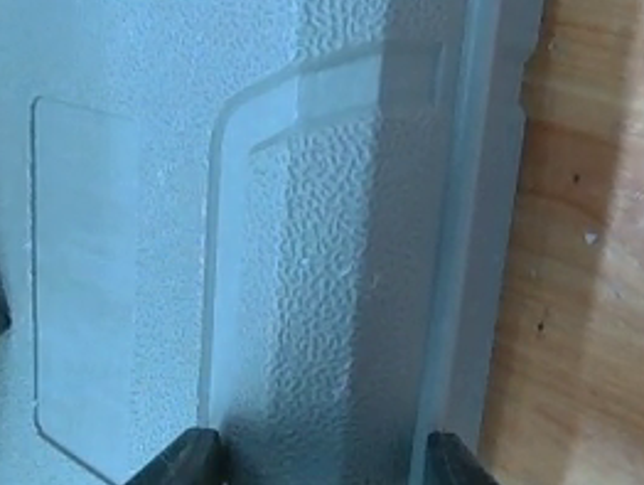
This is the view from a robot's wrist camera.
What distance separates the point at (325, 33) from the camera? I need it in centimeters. 12.3 centimeters
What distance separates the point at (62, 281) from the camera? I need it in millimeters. 172 millimeters
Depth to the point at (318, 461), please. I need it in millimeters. 136 millimeters
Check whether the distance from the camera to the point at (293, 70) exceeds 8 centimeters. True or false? true
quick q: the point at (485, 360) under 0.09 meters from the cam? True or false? false
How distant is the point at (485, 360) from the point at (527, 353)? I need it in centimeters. 1.3 centimeters
